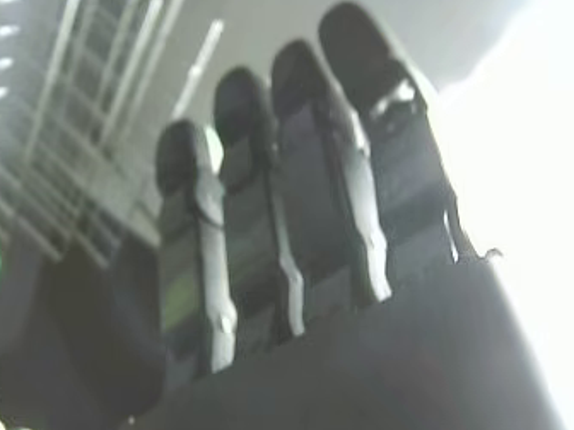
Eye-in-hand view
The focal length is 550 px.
nearer of point (4, 273) and point (520, 33) = point (520, 33)
point (523, 58) camera range = 14.6 in
direct distance point (29, 278)–point (16, 145) = 11.2 in
point (29, 278) rearward offset from point (41, 16) = 12.2 in
point (16, 17)/point (16, 145) closer to camera = point (16, 17)
